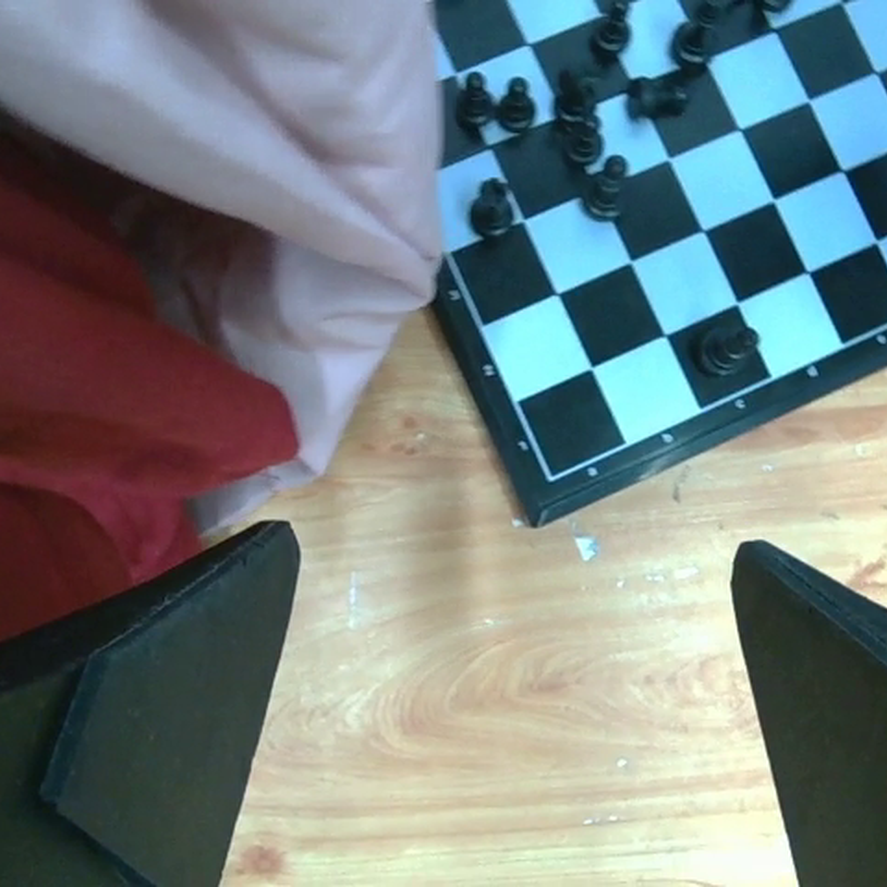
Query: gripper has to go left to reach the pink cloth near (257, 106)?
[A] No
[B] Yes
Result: B
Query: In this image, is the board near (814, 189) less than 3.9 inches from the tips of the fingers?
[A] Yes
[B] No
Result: B
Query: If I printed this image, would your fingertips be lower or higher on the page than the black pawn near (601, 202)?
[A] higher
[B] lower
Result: B
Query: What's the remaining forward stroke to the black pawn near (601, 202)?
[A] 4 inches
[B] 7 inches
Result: B
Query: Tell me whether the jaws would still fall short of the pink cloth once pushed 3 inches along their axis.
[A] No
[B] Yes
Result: A
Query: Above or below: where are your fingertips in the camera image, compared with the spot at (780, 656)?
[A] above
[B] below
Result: A
